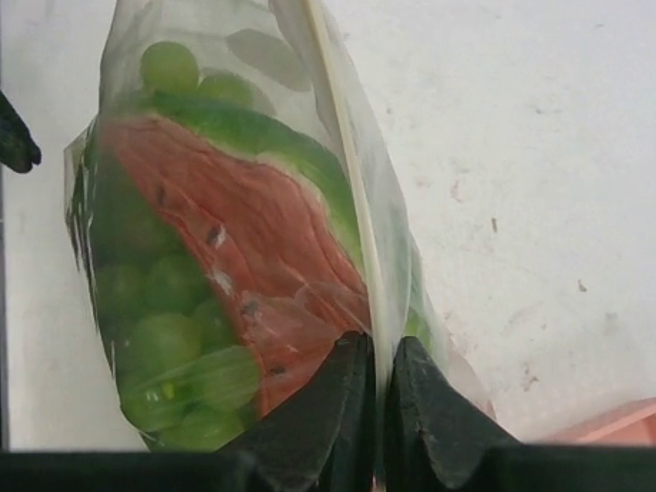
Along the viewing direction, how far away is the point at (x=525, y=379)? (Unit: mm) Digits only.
462
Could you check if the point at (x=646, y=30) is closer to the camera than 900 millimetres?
yes
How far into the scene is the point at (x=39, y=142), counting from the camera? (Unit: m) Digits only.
0.419
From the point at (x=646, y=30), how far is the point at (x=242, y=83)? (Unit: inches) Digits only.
23.2
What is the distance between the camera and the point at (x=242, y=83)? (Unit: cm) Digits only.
17.4
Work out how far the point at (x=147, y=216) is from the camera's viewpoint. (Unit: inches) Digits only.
6.9
